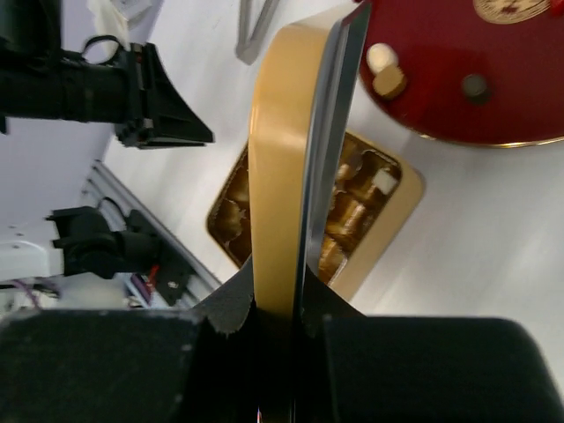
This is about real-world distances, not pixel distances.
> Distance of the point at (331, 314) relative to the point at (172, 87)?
14.2 in.
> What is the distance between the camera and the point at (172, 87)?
14.7 in.
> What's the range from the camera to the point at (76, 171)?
28.3 in.
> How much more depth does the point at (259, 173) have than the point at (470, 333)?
1.2 in.
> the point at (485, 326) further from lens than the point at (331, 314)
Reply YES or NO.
NO.
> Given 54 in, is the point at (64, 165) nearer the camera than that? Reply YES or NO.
YES.
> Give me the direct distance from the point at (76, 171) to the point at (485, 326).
32.6 in.
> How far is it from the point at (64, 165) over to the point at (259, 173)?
30.6 in.
